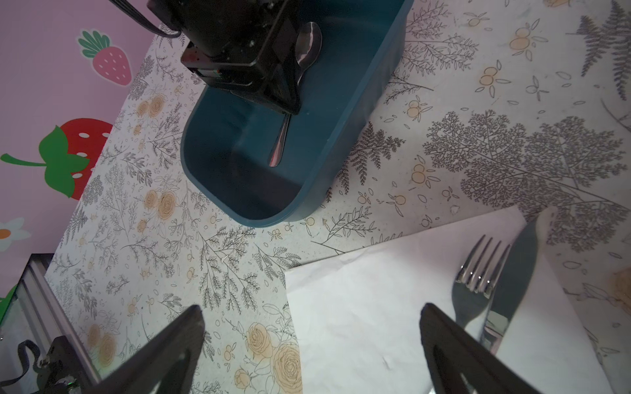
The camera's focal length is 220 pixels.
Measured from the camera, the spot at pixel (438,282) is 17.1 centimeters away.
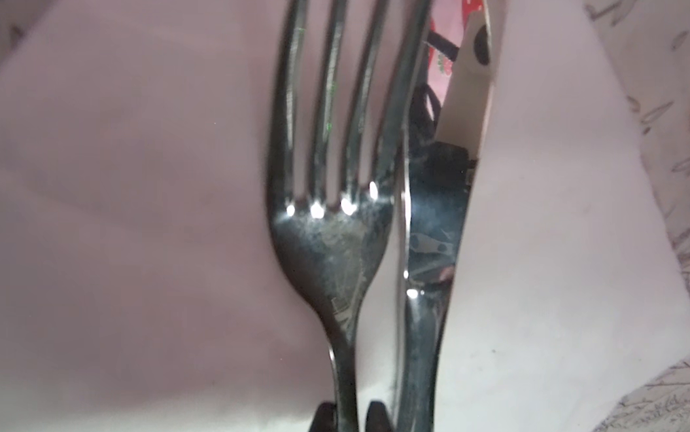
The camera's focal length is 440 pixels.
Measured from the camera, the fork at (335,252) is 7.9 centimeters away.
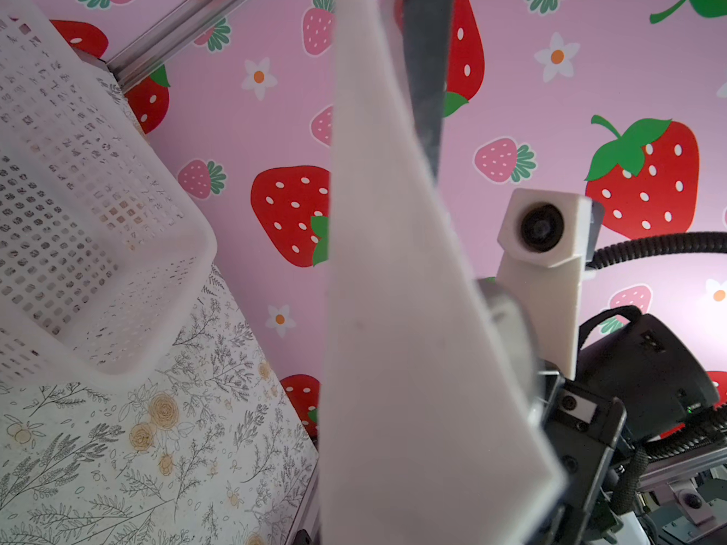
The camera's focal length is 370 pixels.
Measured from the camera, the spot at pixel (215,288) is 61.1 centimeters away.
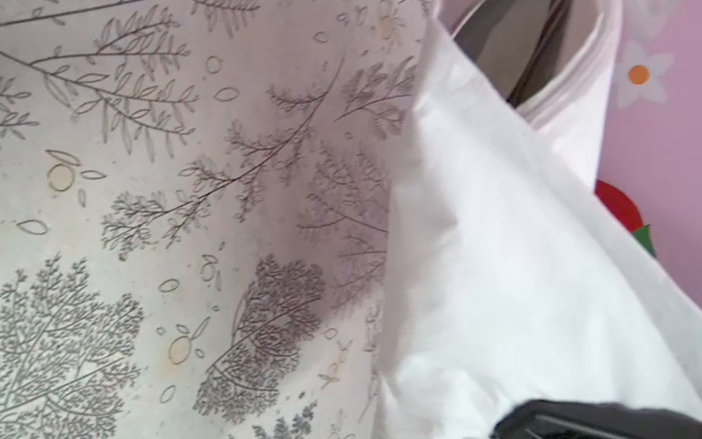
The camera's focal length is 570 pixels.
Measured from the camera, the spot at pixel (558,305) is 13.8 centimeters away.
